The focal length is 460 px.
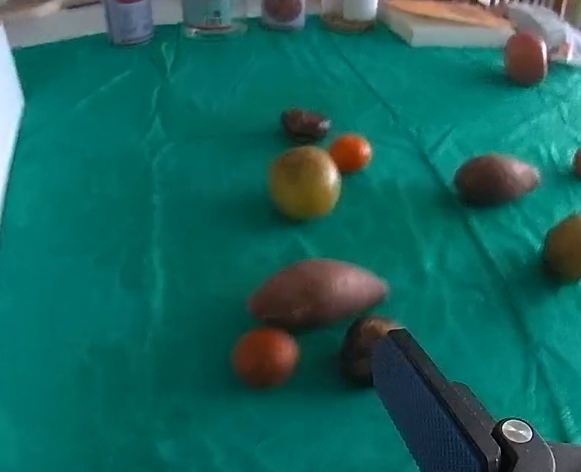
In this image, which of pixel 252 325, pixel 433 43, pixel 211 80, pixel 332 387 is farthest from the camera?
pixel 433 43

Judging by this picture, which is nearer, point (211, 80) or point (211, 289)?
point (211, 289)

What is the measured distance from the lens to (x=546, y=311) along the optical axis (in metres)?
0.287

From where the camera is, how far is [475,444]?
7.4 cm

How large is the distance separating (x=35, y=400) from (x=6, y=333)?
0.176 ft

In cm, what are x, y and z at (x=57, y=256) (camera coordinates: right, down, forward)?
(-15.8, 1.6, 28.8)

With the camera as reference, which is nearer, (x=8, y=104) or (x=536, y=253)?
(x=536, y=253)

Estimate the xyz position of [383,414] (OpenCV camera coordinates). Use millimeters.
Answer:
(54, 95, 233)

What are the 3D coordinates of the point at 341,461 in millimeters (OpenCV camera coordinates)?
(31, 113, 214)

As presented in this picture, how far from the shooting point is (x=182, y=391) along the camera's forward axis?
233 millimetres

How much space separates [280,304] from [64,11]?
2.507 m

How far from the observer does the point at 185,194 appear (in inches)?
13.47

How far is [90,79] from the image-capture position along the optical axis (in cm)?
47.3

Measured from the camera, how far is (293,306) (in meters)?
0.243

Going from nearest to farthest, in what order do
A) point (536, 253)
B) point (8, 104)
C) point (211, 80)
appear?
point (536, 253)
point (8, 104)
point (211, 80)

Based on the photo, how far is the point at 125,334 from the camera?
0.253 m

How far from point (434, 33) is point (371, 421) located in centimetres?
53.8

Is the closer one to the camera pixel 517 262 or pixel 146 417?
pixel 146 417

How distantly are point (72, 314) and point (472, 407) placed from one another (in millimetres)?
243

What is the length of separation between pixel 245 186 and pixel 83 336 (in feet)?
0.554

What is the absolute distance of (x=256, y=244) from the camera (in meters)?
0.313

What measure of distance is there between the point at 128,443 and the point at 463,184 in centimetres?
29.2

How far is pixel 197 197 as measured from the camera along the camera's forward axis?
34.2cm
